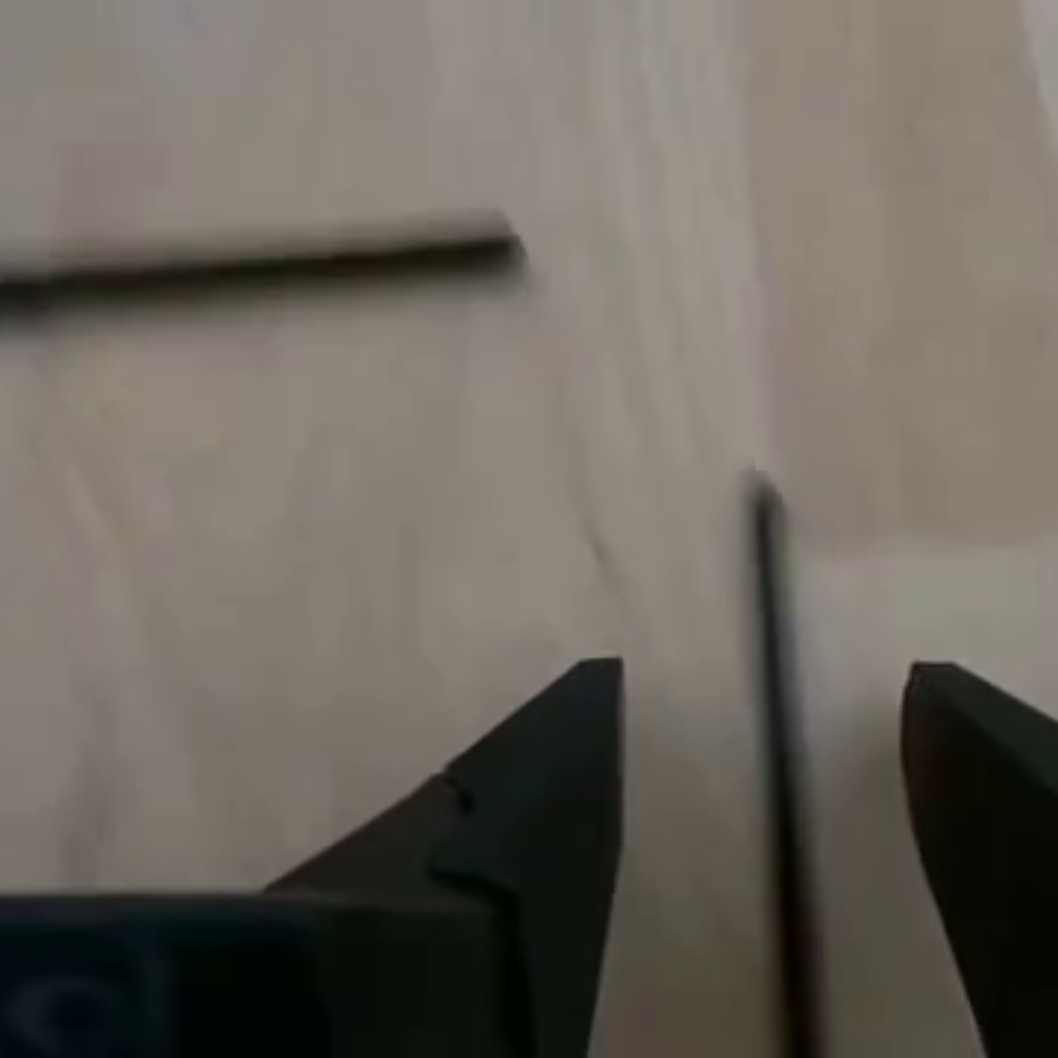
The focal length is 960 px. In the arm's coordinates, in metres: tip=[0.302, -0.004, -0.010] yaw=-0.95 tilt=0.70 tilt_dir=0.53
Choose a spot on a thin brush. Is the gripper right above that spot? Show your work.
Thin brush: pixel (771, 677)
Going straight down, the gripper lands at: (754, 704)
Gap right in the picture ~ 0.002 m
Gap up in the picture ~ 0.003 m
Picture right, in the arm's axes = (cos(yaw), sin(yaw)) = (cos(-0.95), sin(-0.95)) = (0.582, -0.813)
Picture up, in the arm's axes = (-sin(yaw), cos(yaw)) = (0.813, 0.582)
Move = gap right * picture right + gap up * picture up = 0.002 * (0.582, -0.813) + 0.003 * (0.813, 0.582) = (0.004, 0.000) m
New position = tip + move = (0.302, -0.004) + (0.004, 0.000) = (0.306, -0.004) m
Distance to move = sqrt(0.004**2 + 0.000**2) = 0.004 m
Lined up (within 0.02 m)? 0.004 < 0.02, so yes
